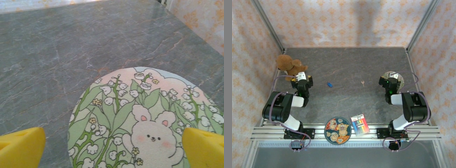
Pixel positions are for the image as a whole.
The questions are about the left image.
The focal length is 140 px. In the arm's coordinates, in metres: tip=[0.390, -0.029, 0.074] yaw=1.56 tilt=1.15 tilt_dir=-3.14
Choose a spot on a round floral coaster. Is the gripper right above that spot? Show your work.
Round floral coaster: at (140, 119)
Where the gripper would land: (116, 154)
Error right in the image ≈ 0.030 m
Error up in the image ≈ 0.037 m
Image right, in the arm's axes = (cos(yaw), sin(yaw)) = (cos(1.56), sin(1.56)) = (0.011, 1.000)
Image up, in the arm's axes = (-sin(yaw), cos(yaw)) = (-1.000, 0.011)
Move = error right × image right + error up × image up = 0.030 × (0.011, 1.000) + 0.037 × (-1.000, 0.011) = (-0.037, 0.030) m
Goal = tip + move = (0.390, -0.029) + (-0.037, 0.030) = (0.353, 0.001) m
Distance to move = √((-0.037)² + 0.030²) = 0.048 m
Lined up (within 0.02 m)? 0.048 ≥ 0.02, so no
